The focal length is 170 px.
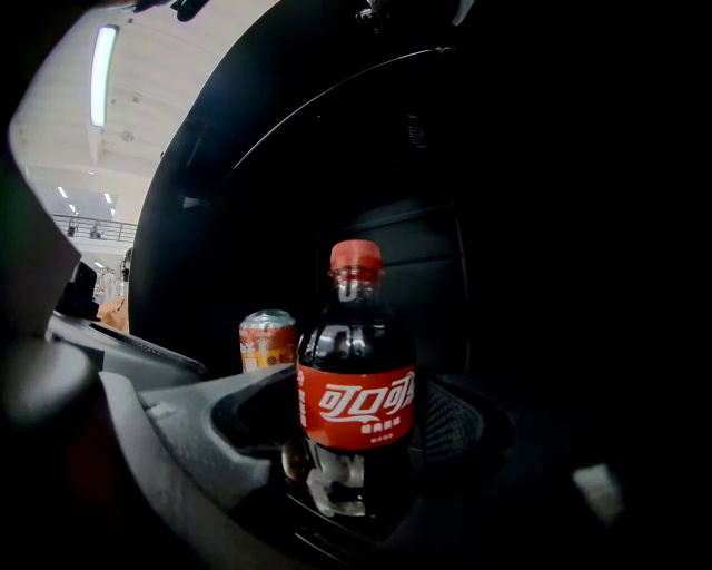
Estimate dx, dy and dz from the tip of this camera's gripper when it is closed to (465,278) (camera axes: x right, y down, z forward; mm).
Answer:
(167, -61, 116)

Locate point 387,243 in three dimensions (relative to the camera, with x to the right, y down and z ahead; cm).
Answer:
(5.5, -7.3, 29.0)

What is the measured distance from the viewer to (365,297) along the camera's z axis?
0.269 feet

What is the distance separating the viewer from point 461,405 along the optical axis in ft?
0.153

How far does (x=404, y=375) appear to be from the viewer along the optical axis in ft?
0.213

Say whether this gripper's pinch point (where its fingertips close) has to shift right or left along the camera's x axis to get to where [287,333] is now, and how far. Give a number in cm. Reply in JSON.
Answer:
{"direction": "left", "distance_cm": 6.4}

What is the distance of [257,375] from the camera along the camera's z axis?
65 millimetres

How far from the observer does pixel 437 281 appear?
9.70 inches

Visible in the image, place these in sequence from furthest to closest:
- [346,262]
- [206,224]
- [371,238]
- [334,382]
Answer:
[371,238]
[206,224]
[346,262]
[334,382]

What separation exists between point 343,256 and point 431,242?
8.47 inches

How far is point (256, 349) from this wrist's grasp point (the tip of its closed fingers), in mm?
97

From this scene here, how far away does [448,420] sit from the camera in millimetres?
52

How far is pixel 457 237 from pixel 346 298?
0.766 feet

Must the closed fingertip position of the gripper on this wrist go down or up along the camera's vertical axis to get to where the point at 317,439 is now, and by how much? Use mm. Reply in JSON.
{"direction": "down", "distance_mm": 18}

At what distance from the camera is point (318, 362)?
6.2 centimetres

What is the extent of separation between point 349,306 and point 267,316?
12.4cm

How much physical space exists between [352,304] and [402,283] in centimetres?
21.1

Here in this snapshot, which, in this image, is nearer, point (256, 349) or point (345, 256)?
point (345, 256)

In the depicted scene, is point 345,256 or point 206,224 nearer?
point 345,256

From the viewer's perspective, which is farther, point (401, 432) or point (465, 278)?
point (465, 278)

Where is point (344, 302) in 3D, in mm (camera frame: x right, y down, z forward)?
(-6, 9, 80)

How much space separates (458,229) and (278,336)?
28.1 cm

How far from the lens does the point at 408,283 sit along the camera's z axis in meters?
0.269

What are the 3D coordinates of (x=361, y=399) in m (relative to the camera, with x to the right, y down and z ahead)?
(0.002, 0.044, 0.057)

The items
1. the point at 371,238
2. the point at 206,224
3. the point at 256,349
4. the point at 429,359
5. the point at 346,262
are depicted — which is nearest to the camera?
the point at 346,262

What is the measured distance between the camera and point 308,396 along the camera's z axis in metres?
0.063

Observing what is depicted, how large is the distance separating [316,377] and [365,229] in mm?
291
